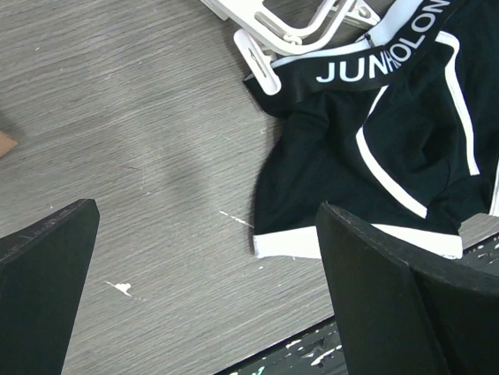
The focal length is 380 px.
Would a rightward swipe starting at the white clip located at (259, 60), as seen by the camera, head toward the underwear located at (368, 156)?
Yes.

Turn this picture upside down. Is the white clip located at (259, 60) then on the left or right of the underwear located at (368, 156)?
Right.

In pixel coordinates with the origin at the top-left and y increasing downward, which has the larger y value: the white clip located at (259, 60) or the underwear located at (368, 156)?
The underwear.

